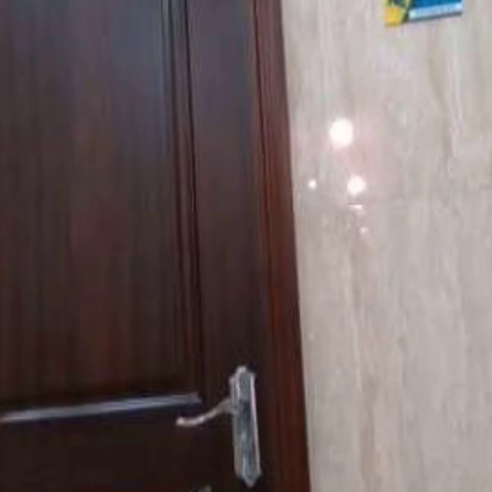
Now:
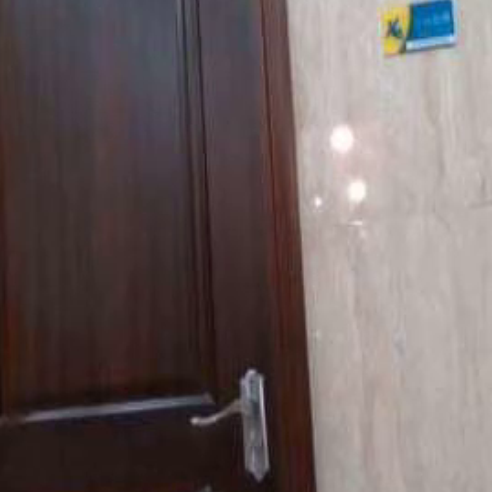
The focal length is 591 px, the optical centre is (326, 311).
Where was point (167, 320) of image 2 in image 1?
[151, 314]
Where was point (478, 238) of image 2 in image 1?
[487, 224]
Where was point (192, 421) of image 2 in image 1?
[179, 422]
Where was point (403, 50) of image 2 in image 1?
[405, 19]
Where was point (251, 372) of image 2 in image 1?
[241, 370]
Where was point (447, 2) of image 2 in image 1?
out of view
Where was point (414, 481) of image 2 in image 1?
[417, 488]
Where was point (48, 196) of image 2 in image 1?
[24, 181]
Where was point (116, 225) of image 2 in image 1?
[97, 212]
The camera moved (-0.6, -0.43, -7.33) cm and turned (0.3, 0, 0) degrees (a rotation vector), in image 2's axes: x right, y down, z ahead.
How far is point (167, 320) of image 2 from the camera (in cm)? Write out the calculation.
In image 1: (151, 314)
Lens distortion: small
Without the rotation = (151, 314) rotated by (-0.3, 0, 0) degrees = (151, 317)
Shift in x = 151 − 167 = -16 px
Pixels from centre = 151 − 326 = -175 px
Depth = (focal length × move right − pixels from centre × move ahead) ÷ shift = (591 × (-0.6) − (-175) × (-7.33)) ÷ (-16) = (-354.6 − 1282.75) ÷ (-16) = -1637.35 ÷ (-16) = 102.3 cm
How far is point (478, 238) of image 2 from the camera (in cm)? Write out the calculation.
In image 1: (487, 224)
Lens distortion: small, but non-square pixels can throw off triangulation
Depth ≈ 91.0 cm
